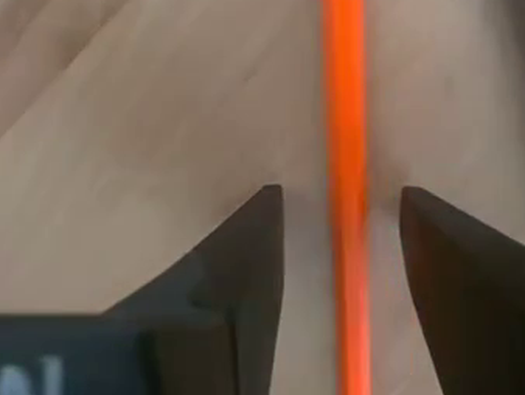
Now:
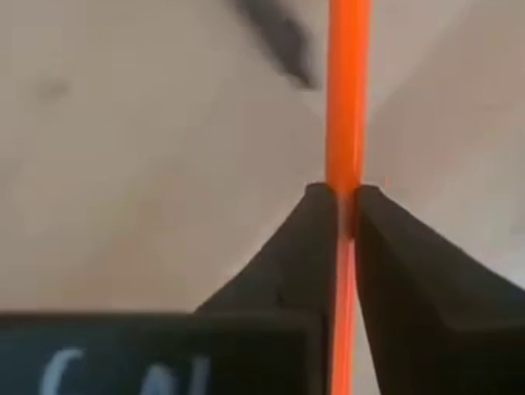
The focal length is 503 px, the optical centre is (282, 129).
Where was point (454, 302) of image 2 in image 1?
on the gripper
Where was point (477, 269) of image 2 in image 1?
on the gripper
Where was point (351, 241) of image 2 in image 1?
on the gripper
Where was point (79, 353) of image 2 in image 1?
on the gripper
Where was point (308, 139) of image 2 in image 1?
out of view
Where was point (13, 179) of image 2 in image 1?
hidden
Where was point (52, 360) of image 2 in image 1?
on the gripper
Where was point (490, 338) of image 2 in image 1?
on the gripper
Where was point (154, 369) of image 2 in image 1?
on the gripper
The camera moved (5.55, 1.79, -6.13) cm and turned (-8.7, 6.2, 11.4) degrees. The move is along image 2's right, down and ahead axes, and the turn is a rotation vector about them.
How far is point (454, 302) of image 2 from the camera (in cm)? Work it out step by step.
In image 1: it moves with the camera, so can't triangulate
Depth by eye ≈ 6.0 cm
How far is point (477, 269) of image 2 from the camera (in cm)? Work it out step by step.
In image 1: it moves with the camera, so can't triangulate
Depth by eye ≈ 6.9 cm
